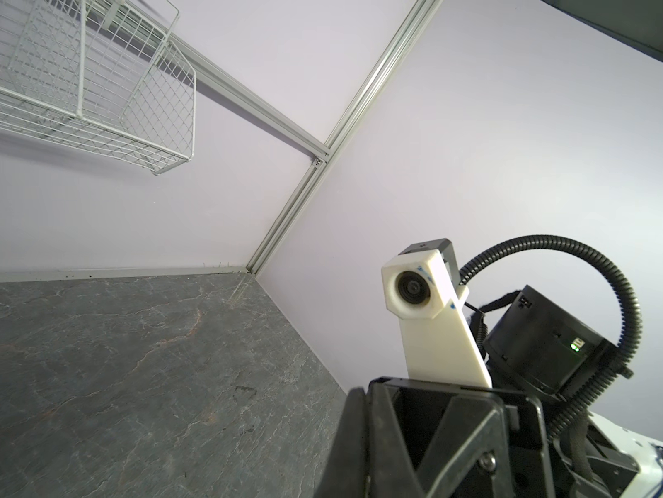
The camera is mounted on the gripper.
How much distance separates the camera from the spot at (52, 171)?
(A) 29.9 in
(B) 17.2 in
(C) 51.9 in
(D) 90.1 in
B
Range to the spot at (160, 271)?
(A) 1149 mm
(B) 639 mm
B
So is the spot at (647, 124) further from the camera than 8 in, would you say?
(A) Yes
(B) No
A
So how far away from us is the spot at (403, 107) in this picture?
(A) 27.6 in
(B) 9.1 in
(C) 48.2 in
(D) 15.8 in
A
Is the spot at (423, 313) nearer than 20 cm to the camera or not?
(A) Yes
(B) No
A
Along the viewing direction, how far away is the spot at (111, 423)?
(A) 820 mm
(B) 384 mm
B
